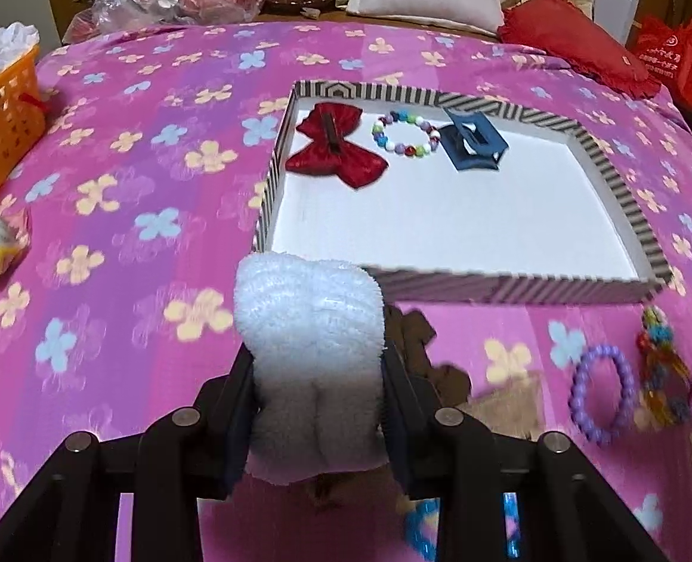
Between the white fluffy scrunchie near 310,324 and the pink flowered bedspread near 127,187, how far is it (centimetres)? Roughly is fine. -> approx. 26 cm
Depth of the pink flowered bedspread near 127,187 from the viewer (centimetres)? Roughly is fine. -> approx. 27 cm
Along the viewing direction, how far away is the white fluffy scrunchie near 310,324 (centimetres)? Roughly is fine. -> approx. 10 cm
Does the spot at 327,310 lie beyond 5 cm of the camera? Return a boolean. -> true
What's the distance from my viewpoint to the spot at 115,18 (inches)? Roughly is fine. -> approx. 19 in
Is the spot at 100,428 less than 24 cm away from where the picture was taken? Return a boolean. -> true
